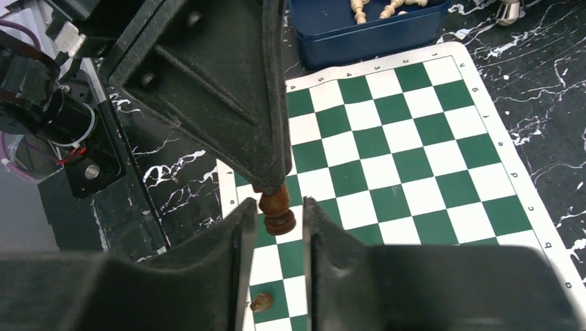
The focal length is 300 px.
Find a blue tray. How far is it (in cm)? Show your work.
Pixel: (338, 43)
Endpoints: (296, 35), (436, 35)
Span in the image = 436 - 296 = 140 px
Real span ≈ 17.6 cm
Distance = focal length * real span / span in the image = 300 * 17.6 / 140 = 37.7 cm
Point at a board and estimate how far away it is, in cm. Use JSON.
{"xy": [410, 168], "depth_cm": 33.3}
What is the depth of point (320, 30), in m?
0.41
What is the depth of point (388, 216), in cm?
31.9
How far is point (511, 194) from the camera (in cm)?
31.1
